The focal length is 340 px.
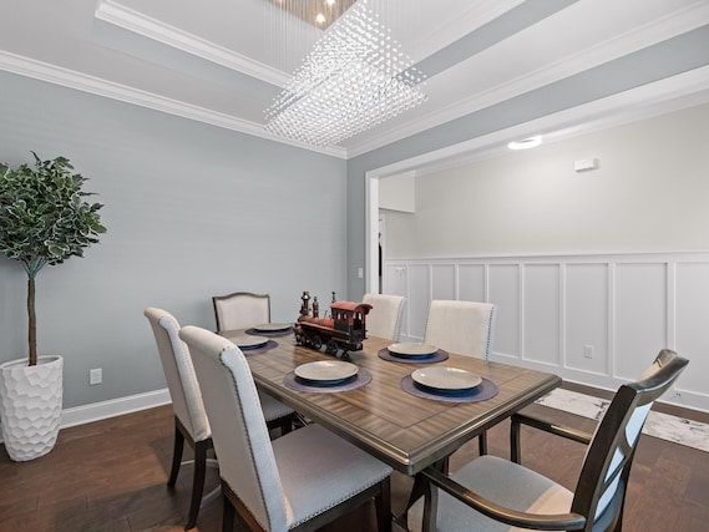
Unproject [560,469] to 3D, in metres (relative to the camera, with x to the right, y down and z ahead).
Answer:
(1.25, 1.23, 2.05)

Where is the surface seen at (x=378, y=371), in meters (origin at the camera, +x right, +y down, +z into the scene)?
(0.11, 0.47, 1.53)

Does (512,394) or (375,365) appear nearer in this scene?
(512,394)

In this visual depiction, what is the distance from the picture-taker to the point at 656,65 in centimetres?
203

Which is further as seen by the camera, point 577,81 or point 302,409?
point 577,81

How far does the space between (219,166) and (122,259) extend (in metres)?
1.20

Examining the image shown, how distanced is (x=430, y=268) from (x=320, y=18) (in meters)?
3.40

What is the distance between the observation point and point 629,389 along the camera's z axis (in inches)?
29.5

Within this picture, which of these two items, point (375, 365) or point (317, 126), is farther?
point (317, 126)

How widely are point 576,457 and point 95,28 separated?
4143 mm

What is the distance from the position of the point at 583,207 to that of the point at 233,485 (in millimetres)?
3928

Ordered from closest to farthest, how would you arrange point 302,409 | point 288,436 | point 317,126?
point 302,409 → point 288,436 → point 317,126

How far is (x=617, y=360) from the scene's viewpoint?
3243mm

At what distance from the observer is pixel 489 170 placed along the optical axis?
4.33 meters

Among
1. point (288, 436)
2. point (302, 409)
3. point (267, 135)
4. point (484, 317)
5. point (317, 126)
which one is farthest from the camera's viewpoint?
point (267, 135)

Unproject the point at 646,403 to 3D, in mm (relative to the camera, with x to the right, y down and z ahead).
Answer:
(689, 324, 794)

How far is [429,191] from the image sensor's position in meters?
5.09

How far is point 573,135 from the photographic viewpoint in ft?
11.8

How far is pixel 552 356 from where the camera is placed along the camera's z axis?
368 cm

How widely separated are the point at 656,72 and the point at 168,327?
303cm

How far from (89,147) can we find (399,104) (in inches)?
94.9

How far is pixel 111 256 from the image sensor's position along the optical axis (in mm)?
2804

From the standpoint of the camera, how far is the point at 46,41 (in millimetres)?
2294
